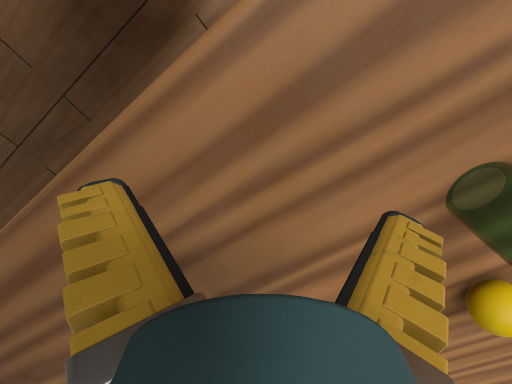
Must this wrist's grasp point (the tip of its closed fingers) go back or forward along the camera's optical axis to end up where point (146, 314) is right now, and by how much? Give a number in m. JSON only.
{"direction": "back", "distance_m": 0.063}

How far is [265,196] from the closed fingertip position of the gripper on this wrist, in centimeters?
13.5

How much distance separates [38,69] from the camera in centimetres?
95.3

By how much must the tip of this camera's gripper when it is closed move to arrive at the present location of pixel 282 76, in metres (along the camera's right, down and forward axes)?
(0.021, -0.106, 0.075)

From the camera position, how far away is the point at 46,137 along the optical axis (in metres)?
1.096

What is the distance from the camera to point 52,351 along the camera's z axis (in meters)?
0.411

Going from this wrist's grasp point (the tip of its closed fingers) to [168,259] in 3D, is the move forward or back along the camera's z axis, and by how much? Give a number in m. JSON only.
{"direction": "back", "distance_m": 0.045}

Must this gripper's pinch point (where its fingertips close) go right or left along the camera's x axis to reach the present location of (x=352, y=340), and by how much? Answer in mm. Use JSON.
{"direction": "right", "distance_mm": 16}

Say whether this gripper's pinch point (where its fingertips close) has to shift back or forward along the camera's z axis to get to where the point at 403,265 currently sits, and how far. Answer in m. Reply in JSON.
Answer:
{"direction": "back", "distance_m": 0.037}

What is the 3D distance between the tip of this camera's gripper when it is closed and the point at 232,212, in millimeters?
147

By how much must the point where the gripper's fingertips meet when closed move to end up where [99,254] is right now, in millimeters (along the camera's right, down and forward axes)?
(-43, 3, -51)

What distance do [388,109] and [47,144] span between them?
4.619 feet

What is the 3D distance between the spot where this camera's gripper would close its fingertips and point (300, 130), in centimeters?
12.6

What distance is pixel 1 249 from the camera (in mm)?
287

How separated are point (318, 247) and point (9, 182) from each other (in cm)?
160.4

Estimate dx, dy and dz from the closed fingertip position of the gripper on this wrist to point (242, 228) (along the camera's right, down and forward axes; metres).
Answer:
(-0.015, 0.027, 0.157)

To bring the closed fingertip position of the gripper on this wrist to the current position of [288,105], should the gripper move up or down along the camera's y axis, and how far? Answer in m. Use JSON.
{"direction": "up", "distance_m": 0.087}

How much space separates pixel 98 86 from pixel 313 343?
4.053ft

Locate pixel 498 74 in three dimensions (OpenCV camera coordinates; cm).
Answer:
(19.3, -9.4, 19.4)

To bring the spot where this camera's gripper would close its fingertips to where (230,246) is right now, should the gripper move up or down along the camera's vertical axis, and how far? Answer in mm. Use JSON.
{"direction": "down", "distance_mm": 51}
